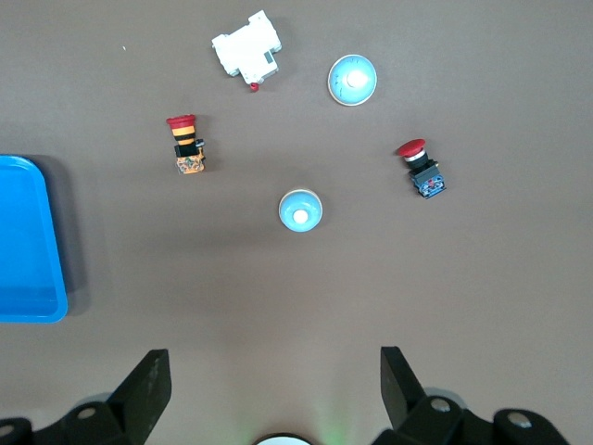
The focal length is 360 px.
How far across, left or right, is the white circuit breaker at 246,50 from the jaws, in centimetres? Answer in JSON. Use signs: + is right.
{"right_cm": -5.2}

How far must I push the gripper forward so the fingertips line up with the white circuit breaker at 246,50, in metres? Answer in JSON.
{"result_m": 0.310}

